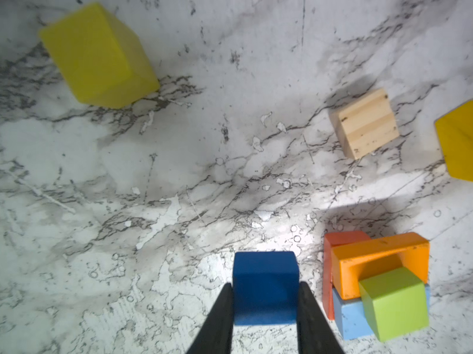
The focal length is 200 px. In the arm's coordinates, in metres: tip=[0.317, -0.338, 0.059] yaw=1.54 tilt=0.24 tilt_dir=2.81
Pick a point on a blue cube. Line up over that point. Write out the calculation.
Blue cube: at (265, 269)
Spot straight below the gripper: (260, 296)
Error right in the picture ≈ 0.003 m
Error up in the picture ≈ 0.014 m
Picture right, in the arm's axes = (cos(yaw), sin(yaw)) = (cos(1.54), sin(1.54)) = (0.031, 1.000)
Picture up, in the arm's axes = (-sin(yaw), cos(yaw)) = (-1.000, 0.031)
Move = error right × picture right + error up × picture up = 0.003 × (0.031, 1.000) + 0.014 × (-1.000, 0.031) = (-0.014, 0.003) m
Target = tip + move = (0.317, -0.338) + (-0.014, 0.003) = (0.303, -0.335) m
Distance to move = √((-0.014)² + 0.003²) = 0.014 m
Already lined up (within 0.02 m)? 0.014 < 0.02, so yes
